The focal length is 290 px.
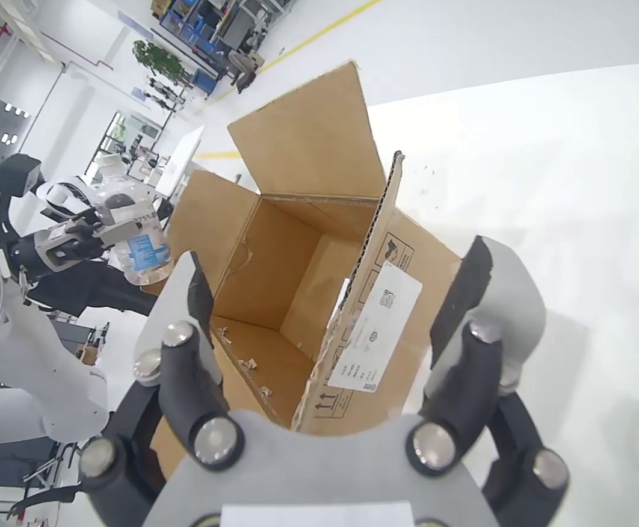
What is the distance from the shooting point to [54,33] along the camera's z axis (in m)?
5.753

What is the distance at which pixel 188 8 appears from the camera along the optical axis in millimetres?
4943

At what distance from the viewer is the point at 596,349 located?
0.768ft

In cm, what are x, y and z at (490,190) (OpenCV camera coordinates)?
(22.2, -9.5, 35.7)

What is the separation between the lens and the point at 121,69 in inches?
246.96

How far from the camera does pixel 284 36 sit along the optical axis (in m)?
3.725

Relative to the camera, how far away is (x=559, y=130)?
30.7 centimetres

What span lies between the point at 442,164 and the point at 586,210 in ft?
0.677

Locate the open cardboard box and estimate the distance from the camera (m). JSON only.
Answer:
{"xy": [269, 259], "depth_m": 0.528}

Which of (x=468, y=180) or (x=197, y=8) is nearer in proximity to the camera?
(x=468, y=180)

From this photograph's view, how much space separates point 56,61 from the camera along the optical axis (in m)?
6.031

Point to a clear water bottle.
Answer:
(143, 248)

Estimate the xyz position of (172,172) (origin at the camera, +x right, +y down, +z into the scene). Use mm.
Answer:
(-1152, -710, 2240)

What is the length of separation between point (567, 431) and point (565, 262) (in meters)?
0.155

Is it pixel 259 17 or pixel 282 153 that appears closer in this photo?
pixel 282 153

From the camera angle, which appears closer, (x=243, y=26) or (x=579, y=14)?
(x=579, y=14)

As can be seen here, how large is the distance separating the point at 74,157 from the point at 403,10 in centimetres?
782.9

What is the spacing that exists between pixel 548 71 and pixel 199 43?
21.414 ft

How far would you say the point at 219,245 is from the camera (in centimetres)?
47.6
